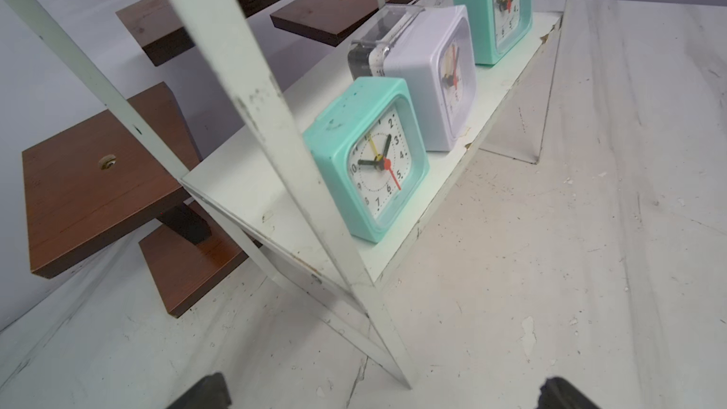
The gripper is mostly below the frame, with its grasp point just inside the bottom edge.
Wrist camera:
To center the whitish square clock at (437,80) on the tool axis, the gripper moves 27 mm right and 70 mm up.
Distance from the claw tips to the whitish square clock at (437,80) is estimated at 141 mm.
